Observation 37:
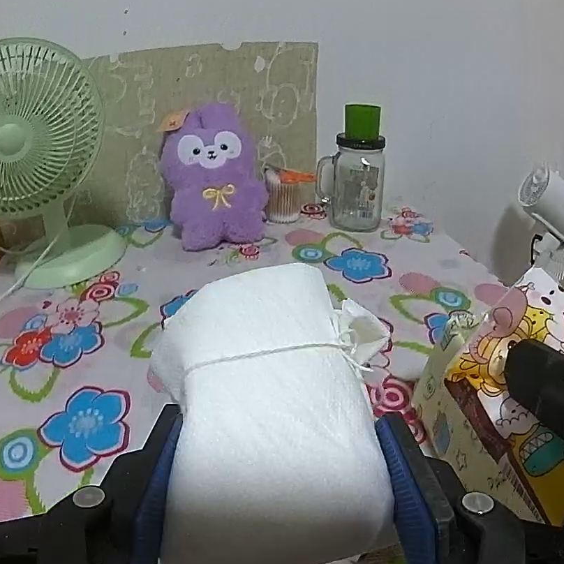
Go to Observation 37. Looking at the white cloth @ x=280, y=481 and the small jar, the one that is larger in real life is the small jar.
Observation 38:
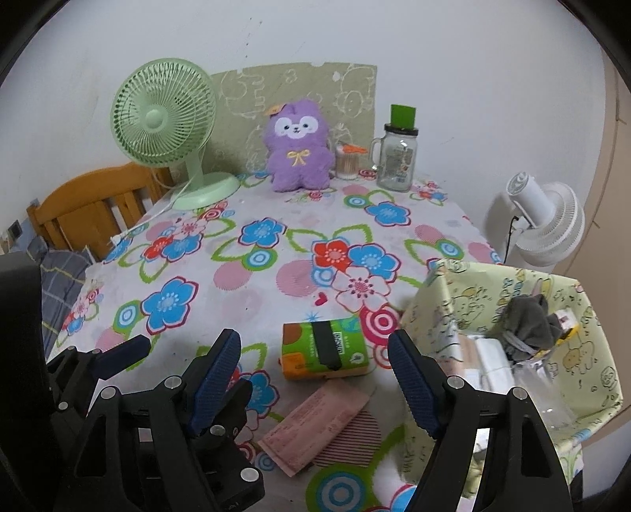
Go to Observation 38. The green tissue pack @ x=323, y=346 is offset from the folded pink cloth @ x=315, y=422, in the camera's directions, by 0.007 meters right, 0.053 meters up and 0.035 meters forward.
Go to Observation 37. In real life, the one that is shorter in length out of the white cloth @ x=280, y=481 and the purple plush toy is the white cloth.
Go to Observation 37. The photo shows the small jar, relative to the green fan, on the right.
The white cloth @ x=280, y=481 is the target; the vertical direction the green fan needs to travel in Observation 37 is down.
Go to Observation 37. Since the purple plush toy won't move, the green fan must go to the right in the image to meet it.
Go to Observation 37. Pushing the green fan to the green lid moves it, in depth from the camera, farther
